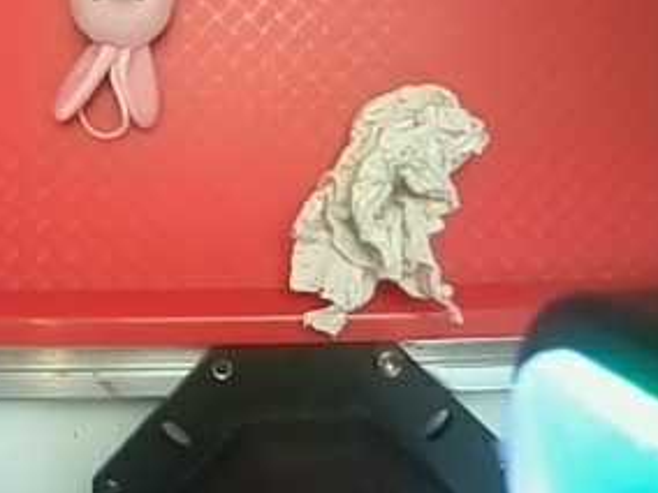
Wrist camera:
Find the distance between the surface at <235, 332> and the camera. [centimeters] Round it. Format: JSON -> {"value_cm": 28}
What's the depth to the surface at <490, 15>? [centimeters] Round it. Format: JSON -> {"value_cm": 30}
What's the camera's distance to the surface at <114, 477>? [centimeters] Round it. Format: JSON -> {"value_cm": 28}
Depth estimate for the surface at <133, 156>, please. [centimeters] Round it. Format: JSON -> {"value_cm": 29}
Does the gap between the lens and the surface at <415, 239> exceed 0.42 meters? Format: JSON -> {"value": false}
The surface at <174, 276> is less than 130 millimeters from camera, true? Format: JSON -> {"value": false}
